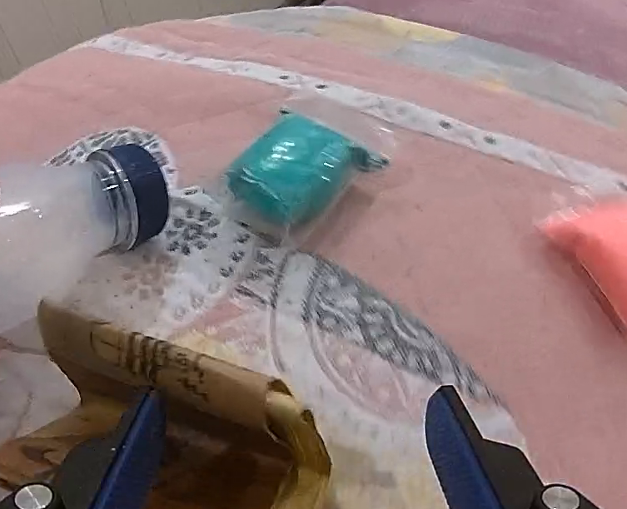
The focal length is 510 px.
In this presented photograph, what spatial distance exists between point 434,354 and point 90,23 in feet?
4.199

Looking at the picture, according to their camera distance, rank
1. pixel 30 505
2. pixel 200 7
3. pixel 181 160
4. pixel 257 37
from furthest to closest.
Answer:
pixel 200 7
pixel 257 37
pixel 181 160
pixel 30 505

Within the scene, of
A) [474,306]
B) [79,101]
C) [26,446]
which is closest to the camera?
[26,446]

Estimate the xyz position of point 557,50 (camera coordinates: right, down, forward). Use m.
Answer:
(0.400, -0.338, 0.728)

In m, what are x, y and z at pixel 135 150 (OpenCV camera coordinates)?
(-0.068, -0.041, 0.187)

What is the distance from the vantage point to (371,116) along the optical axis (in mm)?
248

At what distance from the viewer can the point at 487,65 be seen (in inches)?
11.40

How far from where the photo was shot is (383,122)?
0.802 ft

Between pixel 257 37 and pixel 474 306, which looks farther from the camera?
pixel 257 37

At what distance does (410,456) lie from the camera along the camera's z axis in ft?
0.479

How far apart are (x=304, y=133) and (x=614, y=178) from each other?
5.87 inches

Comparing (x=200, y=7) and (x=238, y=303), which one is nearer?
(x=238, y=303)

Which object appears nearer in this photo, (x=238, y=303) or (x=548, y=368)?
(x=548, y=368)

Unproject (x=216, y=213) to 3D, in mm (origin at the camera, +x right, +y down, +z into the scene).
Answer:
(-41, -17, 213)

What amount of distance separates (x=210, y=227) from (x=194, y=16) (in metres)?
1.528

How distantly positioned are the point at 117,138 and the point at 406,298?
0.556ft

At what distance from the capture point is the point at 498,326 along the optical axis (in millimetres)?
173

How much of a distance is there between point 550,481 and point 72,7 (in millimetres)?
1300

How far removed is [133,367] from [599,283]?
160 millimetres

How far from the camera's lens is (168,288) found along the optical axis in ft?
0.622

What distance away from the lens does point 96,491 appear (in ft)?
0.245

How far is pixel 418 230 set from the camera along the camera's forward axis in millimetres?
203

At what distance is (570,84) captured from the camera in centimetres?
27.6
